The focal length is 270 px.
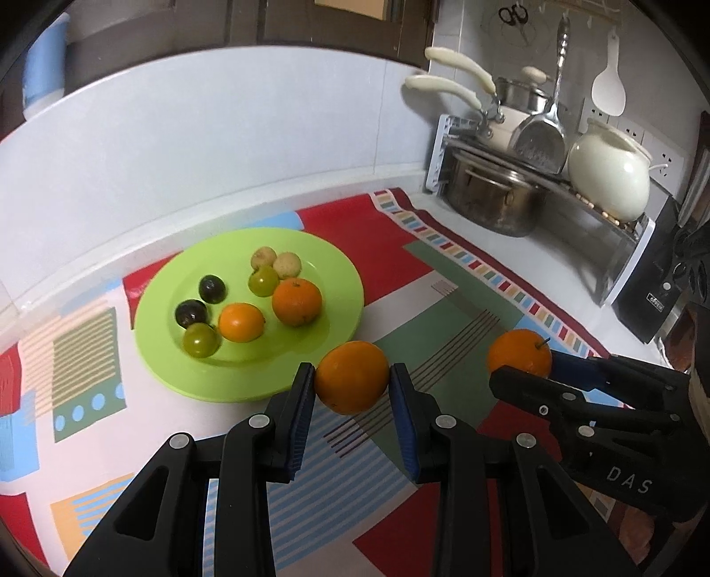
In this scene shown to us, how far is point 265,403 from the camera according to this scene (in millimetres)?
180

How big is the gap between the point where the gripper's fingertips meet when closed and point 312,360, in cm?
6.7

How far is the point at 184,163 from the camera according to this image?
23.2 cm

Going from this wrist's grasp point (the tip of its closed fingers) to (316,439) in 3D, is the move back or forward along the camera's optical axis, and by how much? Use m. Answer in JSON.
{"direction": "forward", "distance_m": 0.035}

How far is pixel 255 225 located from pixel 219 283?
4.71 inches

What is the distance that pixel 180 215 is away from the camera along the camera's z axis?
0.869 ft

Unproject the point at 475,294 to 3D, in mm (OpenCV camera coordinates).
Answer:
(140, -7, 288)

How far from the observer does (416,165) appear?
1.533ft

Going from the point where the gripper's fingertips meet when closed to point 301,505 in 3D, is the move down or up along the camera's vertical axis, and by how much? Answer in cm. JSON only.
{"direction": "down", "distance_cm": 9.0}

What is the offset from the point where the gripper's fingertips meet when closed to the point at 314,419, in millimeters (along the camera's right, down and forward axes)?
(-26, 47, 45)

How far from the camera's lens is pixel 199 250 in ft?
0.899

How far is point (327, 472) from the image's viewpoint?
0.149 meters

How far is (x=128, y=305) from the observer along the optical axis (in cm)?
22.5

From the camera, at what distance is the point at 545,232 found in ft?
1.516

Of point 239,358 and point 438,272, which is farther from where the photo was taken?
point 438,272

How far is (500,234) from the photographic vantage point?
1.358 feet

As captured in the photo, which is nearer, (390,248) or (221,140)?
(221,140)

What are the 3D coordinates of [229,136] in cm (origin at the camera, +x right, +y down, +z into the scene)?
(-14.0, -18.7, 24.7)

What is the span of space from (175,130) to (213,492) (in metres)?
0.326

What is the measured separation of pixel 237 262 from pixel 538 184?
446mm

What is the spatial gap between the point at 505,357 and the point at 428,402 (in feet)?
0.230

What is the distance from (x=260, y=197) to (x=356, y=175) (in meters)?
0.161

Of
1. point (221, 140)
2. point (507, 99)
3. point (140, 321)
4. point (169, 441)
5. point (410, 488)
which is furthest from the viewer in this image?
point (507, 99)

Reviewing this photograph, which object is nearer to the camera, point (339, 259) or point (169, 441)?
point (169, 441)

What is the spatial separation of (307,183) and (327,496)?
35.9cm

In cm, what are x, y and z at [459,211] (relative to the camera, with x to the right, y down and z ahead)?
(19.3, -16.1, 44.5)

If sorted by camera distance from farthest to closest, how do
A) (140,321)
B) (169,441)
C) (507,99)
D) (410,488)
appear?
(507,99) → (140,321) → (410,488) → (169,441)
